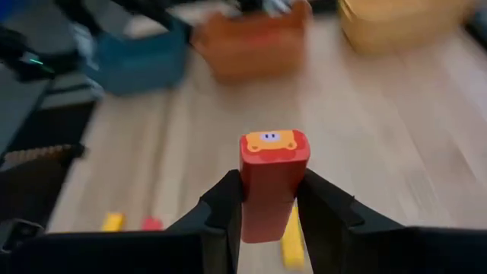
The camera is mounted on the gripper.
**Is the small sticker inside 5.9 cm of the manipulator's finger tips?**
yes

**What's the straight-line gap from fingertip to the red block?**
1.7 cm

